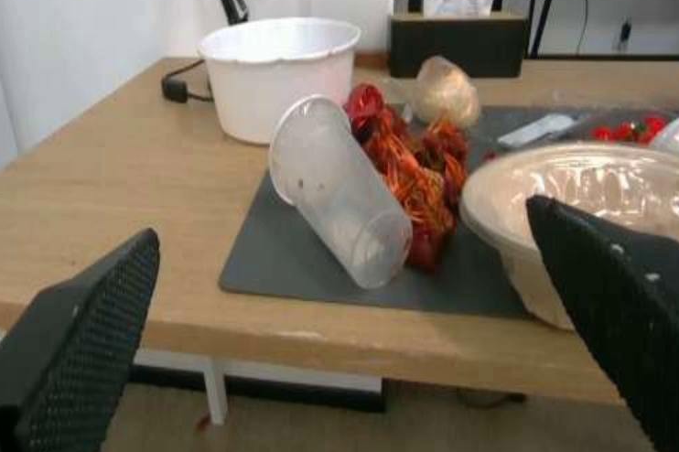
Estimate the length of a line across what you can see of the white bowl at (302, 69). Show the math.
Real size ≈ 18.4 cm
Edges: (213, 95), (354, 55)
Apparent size = sqrt((354 - 213)^2 + (95 - 55)^2) = 147 px
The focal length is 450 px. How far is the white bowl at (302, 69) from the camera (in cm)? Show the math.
Depth = focal length * real size / apparent size = 450 * 18.4 / 147 = 56.3 cm
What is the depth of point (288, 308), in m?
0.337
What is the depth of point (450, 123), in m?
0.557
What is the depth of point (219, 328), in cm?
32.4
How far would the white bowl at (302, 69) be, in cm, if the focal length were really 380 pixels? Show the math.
Depth = focal length * real size / apparent size = 380 * 18.4 / 147 = 47.6 cm
